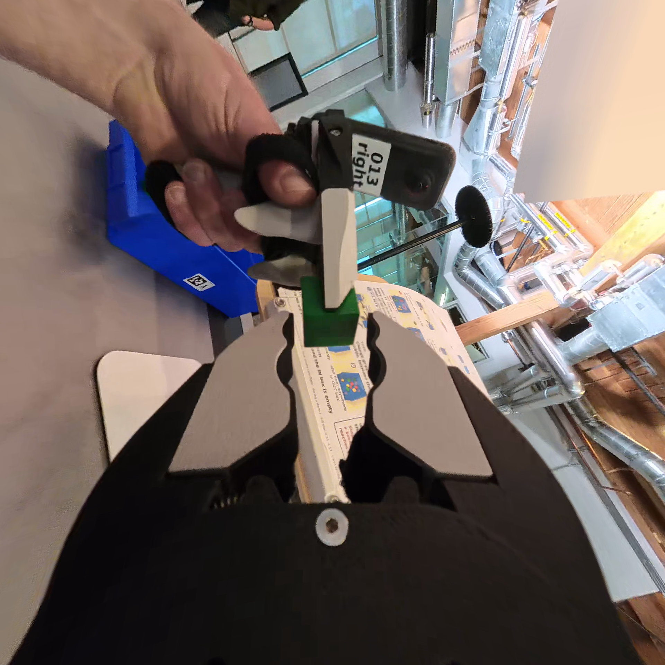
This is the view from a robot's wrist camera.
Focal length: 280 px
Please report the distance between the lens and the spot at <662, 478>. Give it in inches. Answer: It's 87.5 inches away.
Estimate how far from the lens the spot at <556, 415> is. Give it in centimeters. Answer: It's roughly 358.2 centimeters from the lens.
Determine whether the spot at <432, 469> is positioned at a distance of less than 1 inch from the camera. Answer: no
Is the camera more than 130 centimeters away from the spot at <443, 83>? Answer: yes
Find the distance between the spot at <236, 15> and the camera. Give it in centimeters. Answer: Somewhere near 195.6 centimeters.
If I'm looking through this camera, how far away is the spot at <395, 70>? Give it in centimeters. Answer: Looks like 397.3 centimeters.
